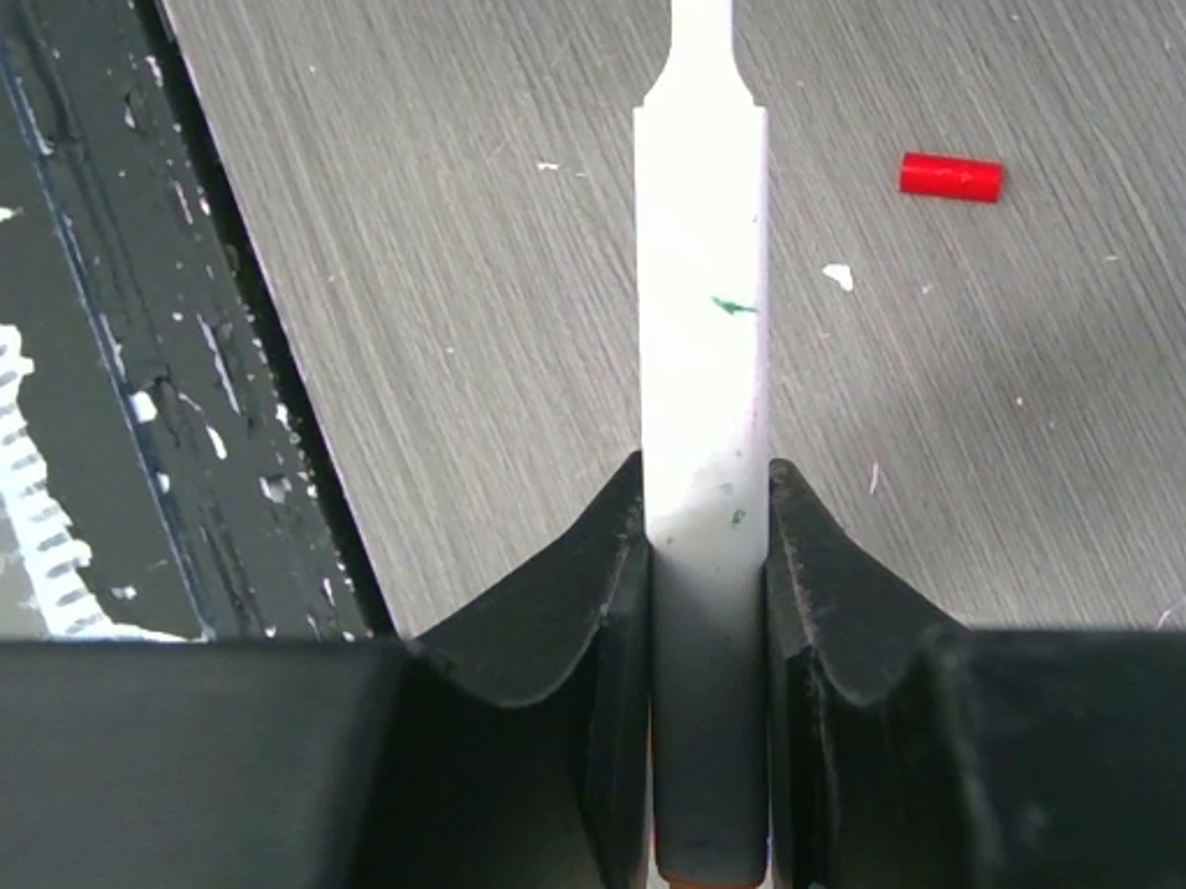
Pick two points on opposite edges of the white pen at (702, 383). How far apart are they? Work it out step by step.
True size ~ 1.3 cm
Edge pixels: (640, 383), (767, 383)
Size in the image = 767 - 640 = 127 px
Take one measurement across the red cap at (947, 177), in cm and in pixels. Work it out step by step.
True size ~ 3.0 cm
Edge pixels: (902, 172), (1001, 183)
Size in the image = sqrt((1001 - 902)**2 + (183 - 172)**2) = 100 px
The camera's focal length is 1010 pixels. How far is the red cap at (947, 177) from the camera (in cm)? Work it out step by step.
Depth = focal length * true size / size in the image = 1010 * 3.0 / 100 = 30.3 cm
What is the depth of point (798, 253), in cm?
32.2
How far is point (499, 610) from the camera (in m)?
0.088
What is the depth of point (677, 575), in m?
0.102
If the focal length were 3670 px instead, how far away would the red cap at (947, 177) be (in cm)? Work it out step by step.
Depth = focal length * true size / size in the image = 3670 * 3.0 / 100 = 110.1 cm
